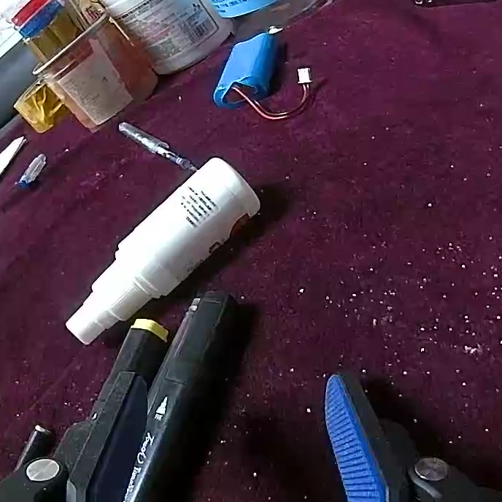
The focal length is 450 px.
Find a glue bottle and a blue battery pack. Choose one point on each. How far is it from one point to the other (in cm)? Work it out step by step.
Glue bottle: pixel (201, 214), depth ≈ 17.3 cm
Blue battery pack: pixel (249, 65), depth ≈ 25.1 cm
Difference across the image ≈ 10.5 cm
Depth difference = 25.1 - 17.3 = 7.8 cm
Distance = √(difference across the image² + depth difference²) = √(10.5² + 7.8²) = 13.1 cm
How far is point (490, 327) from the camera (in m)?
0.11
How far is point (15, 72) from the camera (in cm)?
132.1
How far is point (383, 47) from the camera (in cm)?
22.1
